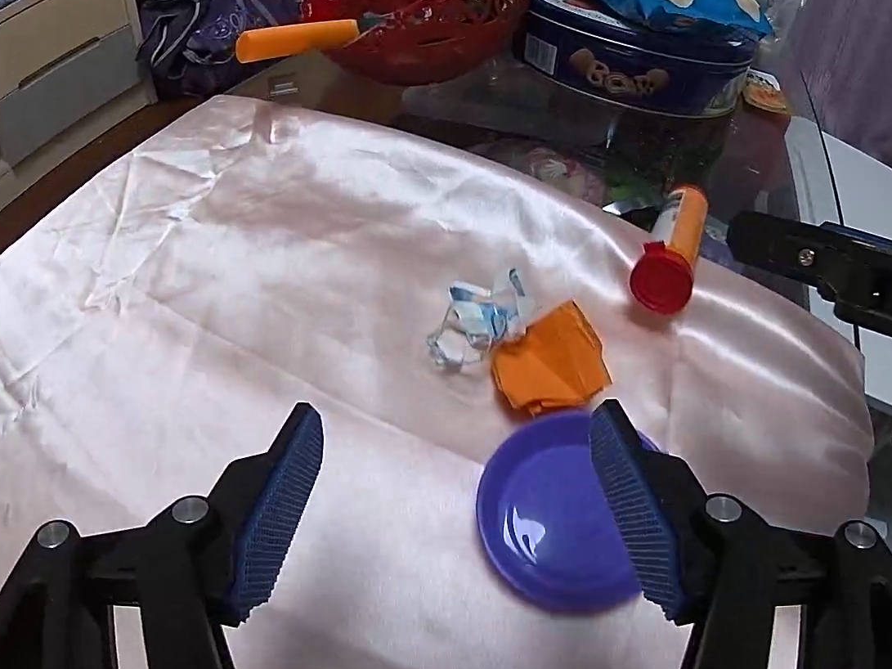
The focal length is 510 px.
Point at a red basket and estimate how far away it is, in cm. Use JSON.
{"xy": [433, 1], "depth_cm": 30.6}
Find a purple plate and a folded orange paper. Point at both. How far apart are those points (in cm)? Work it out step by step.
Purple plate: at (553, 515), depth ≈ 17.1 cm
Folded orange paper: at (549, 365), depth ≈ 20.2 cm
Gap across the image ≈ 5.3 cm
Depth gap = 20.2 - 17.1 = 3.1 cm
Total distance = √(gap across the image² + depth gap²) = √(5.3² + 3.1²) = 6.1 cm
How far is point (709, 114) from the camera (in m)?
0.407
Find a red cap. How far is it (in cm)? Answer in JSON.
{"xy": [667, 267], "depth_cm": 21.6}
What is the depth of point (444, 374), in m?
0.214
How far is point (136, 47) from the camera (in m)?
1.035
